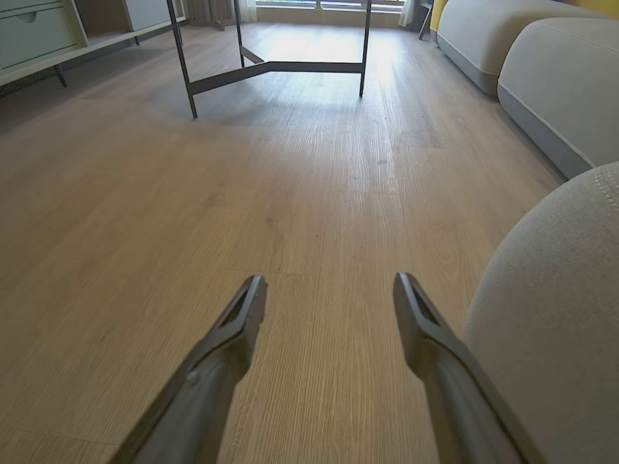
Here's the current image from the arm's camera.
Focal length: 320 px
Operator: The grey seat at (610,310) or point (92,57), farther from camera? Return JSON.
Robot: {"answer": "point (92,57)"}
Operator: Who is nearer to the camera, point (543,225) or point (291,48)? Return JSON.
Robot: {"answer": "point (543,225)"}
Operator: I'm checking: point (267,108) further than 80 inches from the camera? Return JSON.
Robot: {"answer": false}
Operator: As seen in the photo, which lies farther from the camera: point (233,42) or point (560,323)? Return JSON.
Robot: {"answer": "point (233,42)"}
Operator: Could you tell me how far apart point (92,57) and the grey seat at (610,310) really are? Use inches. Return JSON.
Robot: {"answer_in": 98.3}
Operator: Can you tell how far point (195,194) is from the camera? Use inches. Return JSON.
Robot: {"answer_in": 31.9}
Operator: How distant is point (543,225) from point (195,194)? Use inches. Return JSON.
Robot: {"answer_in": 29.1}
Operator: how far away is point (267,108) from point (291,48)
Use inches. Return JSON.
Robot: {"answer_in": 41.8}
